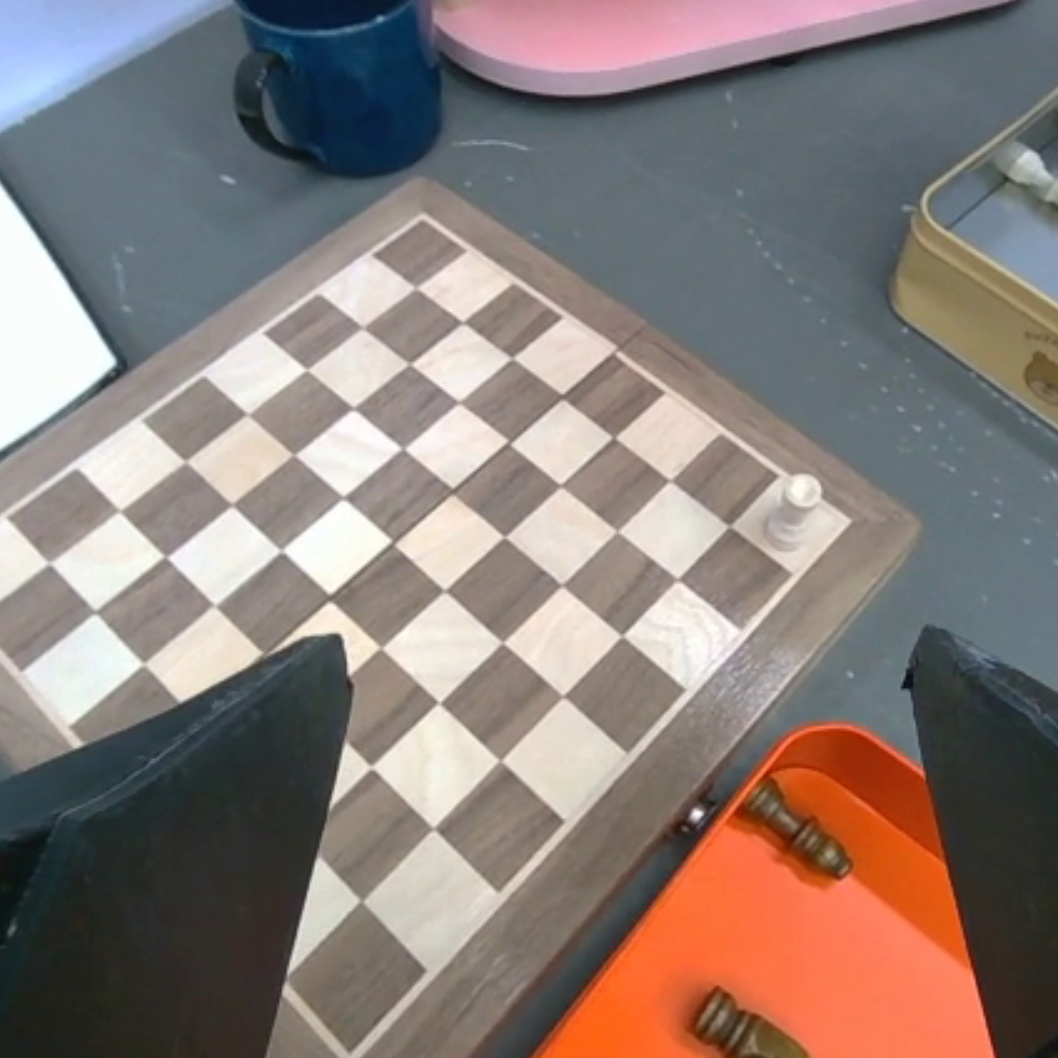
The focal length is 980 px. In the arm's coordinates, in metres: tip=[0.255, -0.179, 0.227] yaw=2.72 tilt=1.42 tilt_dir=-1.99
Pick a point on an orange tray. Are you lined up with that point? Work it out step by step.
Orange tray: at (852, 961)
Going straight down, the gripper lands at: (637, 914)
Gap right in the picture ≈ 0.070 m
Gap up in the picture ≈ -0.015 m
Picture right, in the arm's axes = (cos(yaw), sin(yaw)) = (cos(2.72), sin(2.72)) = (-0.912, 0.409)
Picture up, in the arm's axes = (-sin(yaw), cos(yaw)) = (-0.409, -0.912)
Move = gap right * picture right + gap up * picture up = 0.070 * (-0.912, 0.409) + (-0.015) * (-0.409, -0.912) = (-0.058, 0.042) m
Target = tip + move = (0.255, -0.179) + (-0.058, 0.042) = (0.197, -0.137) m
Length of the move = sqrt((-0.058)^2 + 0.042^2) = 0.072 m
Lined up (within 0.02 m)? 0.072 >= 0.02, so no
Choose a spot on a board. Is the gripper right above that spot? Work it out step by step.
Board: at (420, 450)
Going straight down, the gripper lands at: (637, 914)
Gap right in the picture ≈ -0.084 m
Gap up in the picture ≈ 0.167 m
Picture right, in the arm's axes = (cos(yaw), sin(yaw)) = (cos(2.72), sin(2.72)) = (-0.912, 0.409)
Picture up, in the arm's axes = (-sin(yaw), cos(yaw)) = (-0.409, -0.912)
Move = gap right * picture right + gap up * picture up = -0.084 * (-0.912, 0.409) + 0.167 * (-0.409, -0.912) = (0.008, -0.187) m
Target = tip + move = (0.255, -0.179) + (0.008, -0.187) = (0.263, -0.366) m
Length of the move = sqrt(0.008^2 + (-0.187)^2) = 0.187 m
Lined up (within 0.02 m)? 0.187 >= 0.02, so no
